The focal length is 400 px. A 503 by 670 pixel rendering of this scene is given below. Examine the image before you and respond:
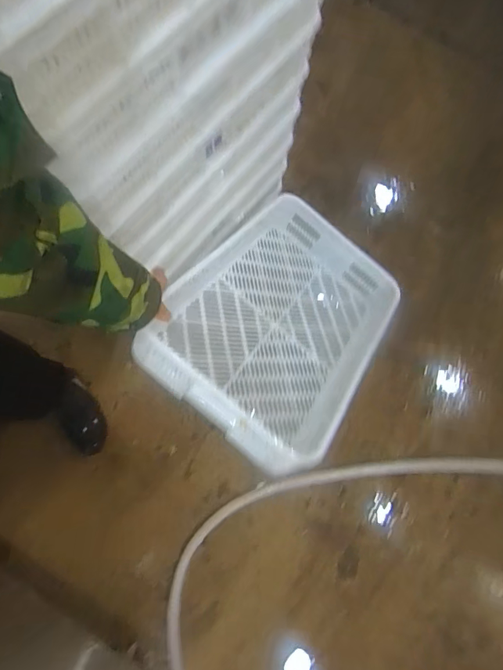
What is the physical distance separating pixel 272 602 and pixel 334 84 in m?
1.414

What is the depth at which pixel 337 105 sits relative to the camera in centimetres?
122.0

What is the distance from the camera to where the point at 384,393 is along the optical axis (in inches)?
45.29

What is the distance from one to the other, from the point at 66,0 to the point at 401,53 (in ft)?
3.910

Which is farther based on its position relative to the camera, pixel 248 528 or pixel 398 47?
pixel 398 47

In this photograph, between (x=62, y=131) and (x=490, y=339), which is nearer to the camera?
(x=62, y=131)

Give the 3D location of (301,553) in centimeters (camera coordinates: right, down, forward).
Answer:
(12.3, 53.9, 99.2)

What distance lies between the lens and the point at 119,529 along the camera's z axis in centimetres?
102.5

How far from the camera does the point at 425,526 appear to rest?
1070 mm

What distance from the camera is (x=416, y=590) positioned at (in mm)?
1015

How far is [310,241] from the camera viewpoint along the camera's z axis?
1020mm

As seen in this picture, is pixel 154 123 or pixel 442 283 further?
pixel 442 283

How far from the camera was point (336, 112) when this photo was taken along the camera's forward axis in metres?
1.226

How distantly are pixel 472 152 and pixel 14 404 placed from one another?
4.946 feet

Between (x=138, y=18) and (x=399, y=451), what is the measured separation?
1.060m

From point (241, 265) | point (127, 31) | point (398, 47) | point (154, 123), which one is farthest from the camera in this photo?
point (398, 47)

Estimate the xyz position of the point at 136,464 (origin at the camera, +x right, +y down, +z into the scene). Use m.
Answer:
(-0.303, 0.341, 1.062)

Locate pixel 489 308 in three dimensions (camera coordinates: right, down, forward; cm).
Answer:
(81.9, -9.1, 138.3)

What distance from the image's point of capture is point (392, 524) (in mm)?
1057

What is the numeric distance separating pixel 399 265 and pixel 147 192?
103.3 cm

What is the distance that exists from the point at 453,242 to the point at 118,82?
1266 mm

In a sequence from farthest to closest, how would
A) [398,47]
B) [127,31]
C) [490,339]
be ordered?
[490,339] > [398,47] > [127,31]

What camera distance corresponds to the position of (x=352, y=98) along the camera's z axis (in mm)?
1216
